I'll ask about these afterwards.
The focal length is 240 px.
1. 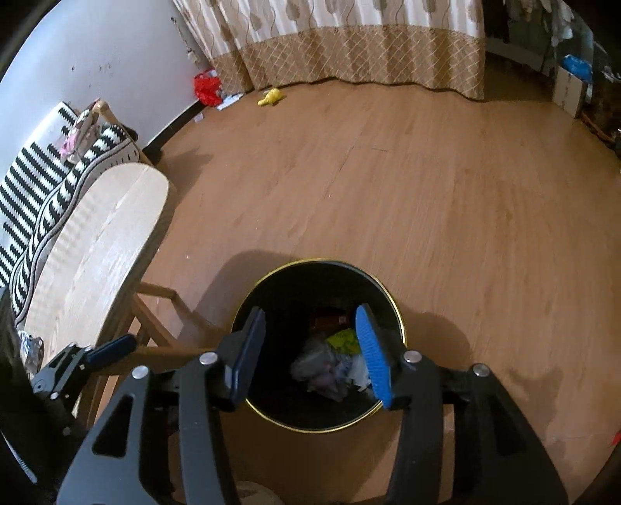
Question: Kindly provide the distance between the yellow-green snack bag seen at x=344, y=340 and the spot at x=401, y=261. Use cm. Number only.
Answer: 27.0

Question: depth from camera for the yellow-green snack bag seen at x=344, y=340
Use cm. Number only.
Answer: 44.7

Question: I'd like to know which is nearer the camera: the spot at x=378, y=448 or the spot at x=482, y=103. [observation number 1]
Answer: spot at x=378, y=448

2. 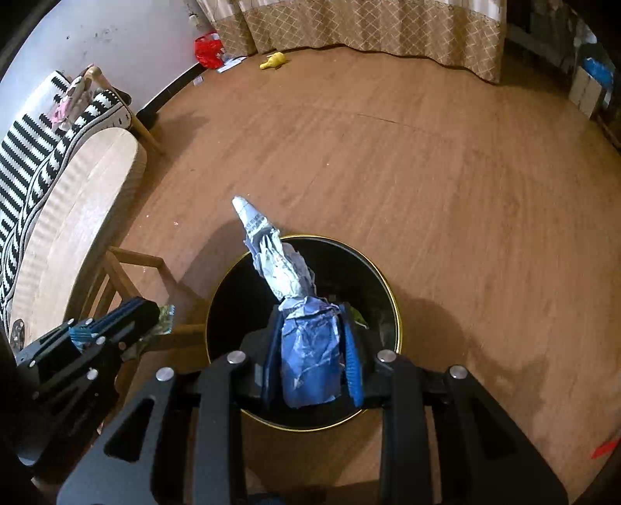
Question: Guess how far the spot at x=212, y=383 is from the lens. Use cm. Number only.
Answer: 6.3

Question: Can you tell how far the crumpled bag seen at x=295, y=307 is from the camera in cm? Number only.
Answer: 10.7

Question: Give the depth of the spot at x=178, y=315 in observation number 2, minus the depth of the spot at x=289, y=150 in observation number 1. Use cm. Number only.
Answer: -35.6

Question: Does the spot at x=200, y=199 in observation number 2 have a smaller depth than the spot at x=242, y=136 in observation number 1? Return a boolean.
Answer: true

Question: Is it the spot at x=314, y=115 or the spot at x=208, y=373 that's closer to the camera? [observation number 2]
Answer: spot at x=208, y=373

